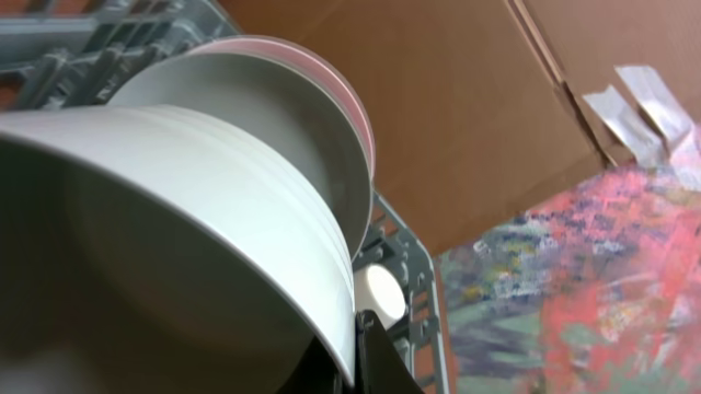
true distance the surface at x=575, y=136 to the surface at x=449, y=49 - 31.8 cm
more distant of the surface at x=345, y=331 / the surface at x=349, y=134 - The surface at x=349, y=134
the surface at x=575, y=136 range from camera - 72.9 cm
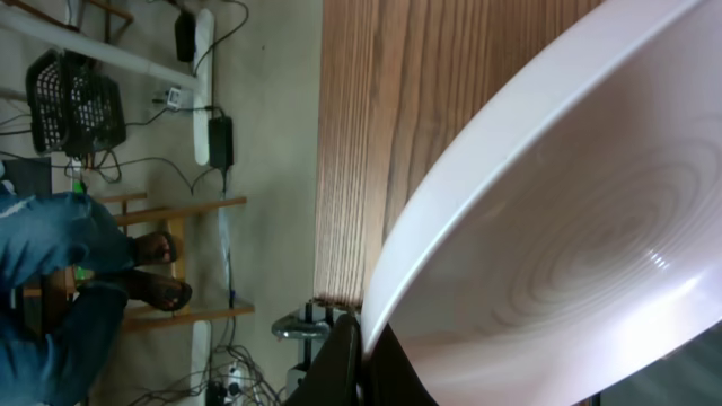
true distance the surface at x=254, y=19 to the surface at x=178, y=87 - 48.6 cm
more distant of the surface at x=172, y=56 / the surface at x=254, y=19 - The surface at x=172, y=56
the surface at x=194, y=137 range from camera - 173.3 cm
